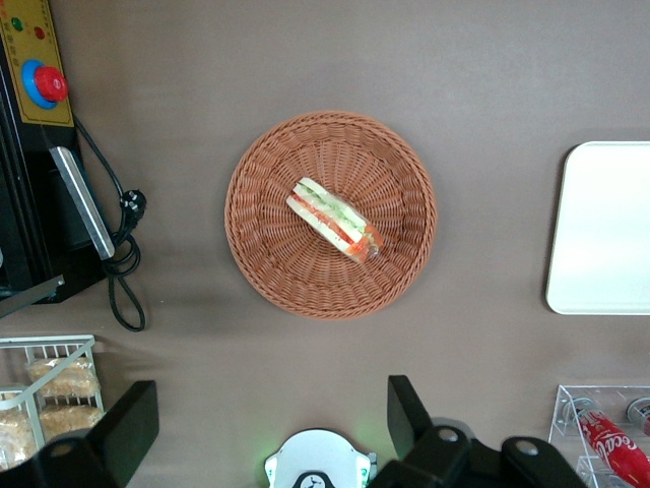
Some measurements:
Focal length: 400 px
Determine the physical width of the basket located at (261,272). 29.4cm
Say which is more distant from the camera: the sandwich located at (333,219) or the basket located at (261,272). the basket
